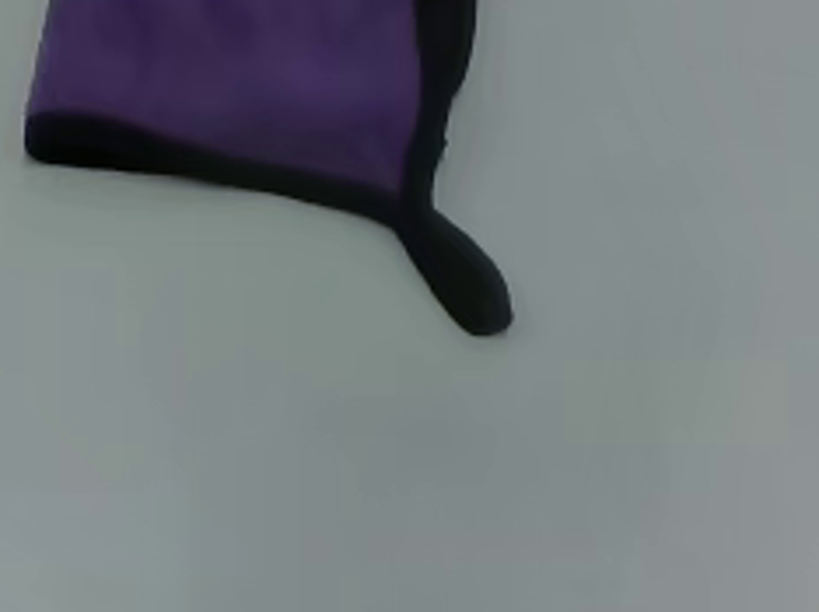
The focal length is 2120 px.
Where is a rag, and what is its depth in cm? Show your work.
Pixel: (253, 19)
Endpoints: (43, 31), (453, 103)
Size in pixels = √((453 − 43)² + (103 − 31)²) = 416 px
Actual size ≈ 11.2 cm
Depth = focal length × actual size / size in pixels = 2120 × 11.2 / 416 = 57.1 cm
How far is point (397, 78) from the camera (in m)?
0.573
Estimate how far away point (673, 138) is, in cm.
57.9
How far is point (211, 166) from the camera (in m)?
0.563
